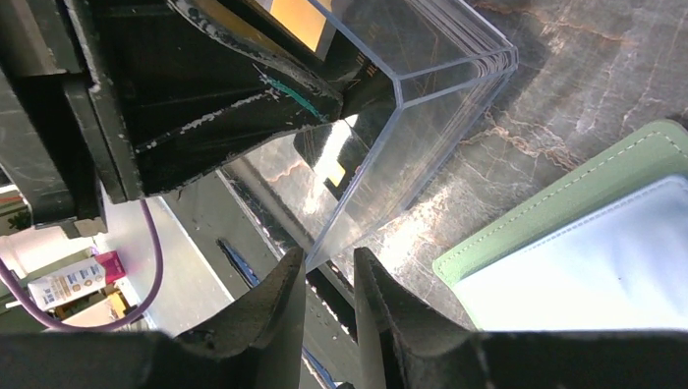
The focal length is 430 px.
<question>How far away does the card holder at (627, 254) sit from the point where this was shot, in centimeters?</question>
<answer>around 12.4 cm</answer>
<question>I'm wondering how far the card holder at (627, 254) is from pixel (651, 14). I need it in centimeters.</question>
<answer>around 6.5 cm</answer>
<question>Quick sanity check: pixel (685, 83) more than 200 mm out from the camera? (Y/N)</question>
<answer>N</answer>
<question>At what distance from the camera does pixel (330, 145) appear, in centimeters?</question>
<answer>around 20.0 cm</answer>
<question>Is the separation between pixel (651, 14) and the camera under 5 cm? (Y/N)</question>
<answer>N</answer>
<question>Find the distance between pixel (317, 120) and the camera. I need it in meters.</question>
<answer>around 0.162 m</answer>
